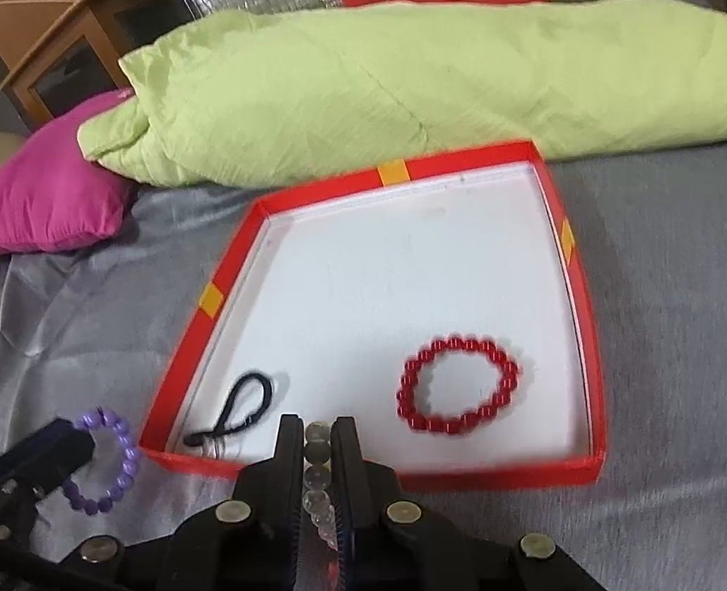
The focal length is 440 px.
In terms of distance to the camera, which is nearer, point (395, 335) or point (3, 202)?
point (395, 335)

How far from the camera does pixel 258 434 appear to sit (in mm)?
251

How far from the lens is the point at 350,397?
245 mm

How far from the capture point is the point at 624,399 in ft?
0.615

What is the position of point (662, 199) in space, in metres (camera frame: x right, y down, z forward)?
(0.232, -0.075, 0.271)

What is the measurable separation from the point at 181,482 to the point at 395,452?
0.475 ft

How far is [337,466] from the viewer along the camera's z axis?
9.9cm

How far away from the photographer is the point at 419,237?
1.065 feet

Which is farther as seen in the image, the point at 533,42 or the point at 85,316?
the point at 85,316

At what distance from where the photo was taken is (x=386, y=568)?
0.067 meters

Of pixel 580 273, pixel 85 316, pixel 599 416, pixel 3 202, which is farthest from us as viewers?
pixel 3 202

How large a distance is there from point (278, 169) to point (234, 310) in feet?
0.556

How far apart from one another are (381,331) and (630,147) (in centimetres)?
27.3

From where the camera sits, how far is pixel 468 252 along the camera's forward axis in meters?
0.294

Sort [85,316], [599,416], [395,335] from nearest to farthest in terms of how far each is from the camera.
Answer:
1. [599,416]
2. [395,335]
3. [85,316]

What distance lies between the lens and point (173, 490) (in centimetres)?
24.3

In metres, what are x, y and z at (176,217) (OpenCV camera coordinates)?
(-0.260, -0.113, 0.565)

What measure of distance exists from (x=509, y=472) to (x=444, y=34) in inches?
13.89

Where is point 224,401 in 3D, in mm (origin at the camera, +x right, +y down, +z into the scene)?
(-95, 73, 280)

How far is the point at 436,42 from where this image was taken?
33.7 centimetres

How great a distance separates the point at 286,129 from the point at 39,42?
86.8 cm

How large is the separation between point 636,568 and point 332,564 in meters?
0.143

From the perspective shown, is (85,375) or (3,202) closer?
(85,375)
